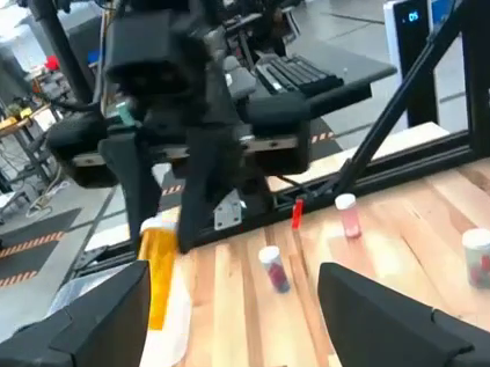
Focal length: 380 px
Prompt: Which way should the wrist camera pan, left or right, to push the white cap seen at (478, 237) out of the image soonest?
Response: left

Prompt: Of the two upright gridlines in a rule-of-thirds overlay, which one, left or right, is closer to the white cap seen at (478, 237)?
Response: right

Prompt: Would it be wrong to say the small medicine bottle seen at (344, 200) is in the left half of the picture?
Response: yes

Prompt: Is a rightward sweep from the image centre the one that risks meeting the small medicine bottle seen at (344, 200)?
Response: yes

